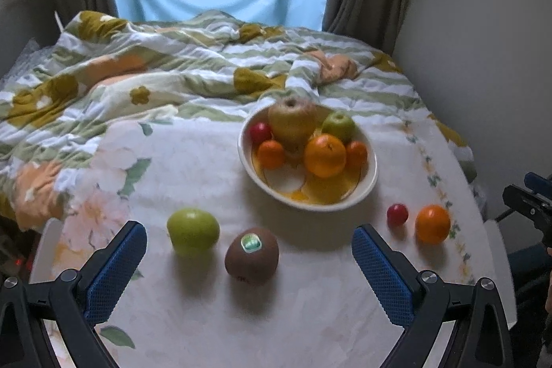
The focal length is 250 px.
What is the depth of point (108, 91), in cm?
67.0
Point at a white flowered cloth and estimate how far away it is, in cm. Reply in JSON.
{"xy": [236, 328], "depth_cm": 20.0}
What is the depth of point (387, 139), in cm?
39.3
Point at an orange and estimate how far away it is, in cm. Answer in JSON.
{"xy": [432, 224], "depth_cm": 24.1}
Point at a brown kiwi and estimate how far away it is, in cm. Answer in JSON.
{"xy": [252, 255], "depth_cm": 21.6}
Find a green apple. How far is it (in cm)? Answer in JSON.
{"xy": [193, 232], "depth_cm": 22.2}
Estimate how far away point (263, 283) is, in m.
0.234
